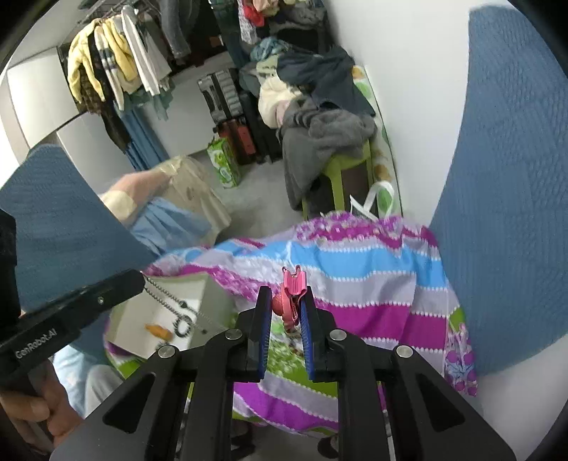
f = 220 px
I want to know how far the spot at (x=299, y=237) is from the camera. Answer: Approx. 21.9 inches
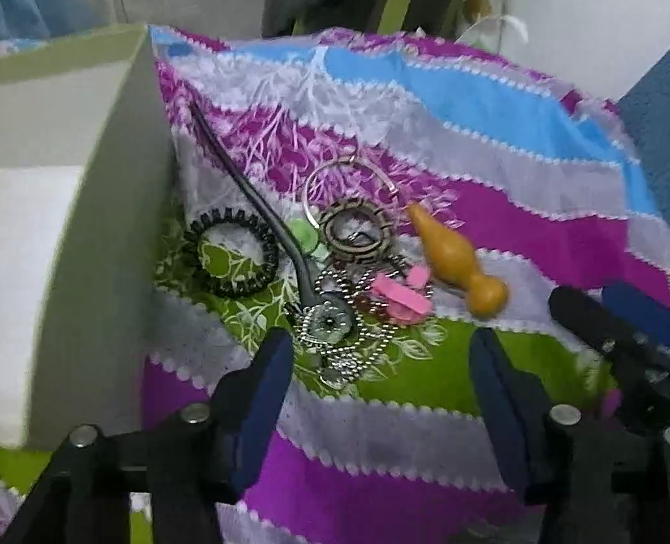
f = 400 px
I want to know how far the spot at (x=259, y=447) is from the camera. Answer: Approx. 3.4 inches
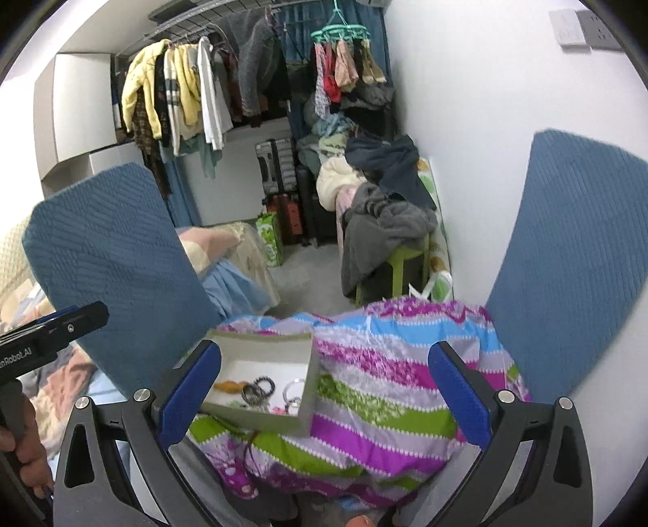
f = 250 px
I want to know how far the spot at (x=438, y=97) is from the camera. Answer: Approx. 29.2 inches
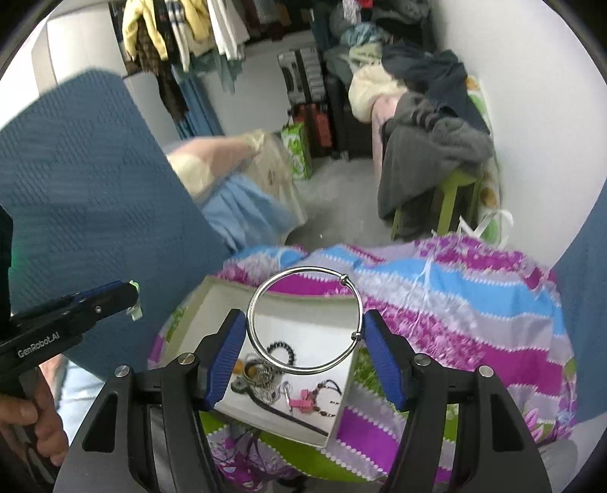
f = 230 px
I want to know how far the spot at (x=334, y=450) is from the camera. Answer: Approx. 8.8 inches
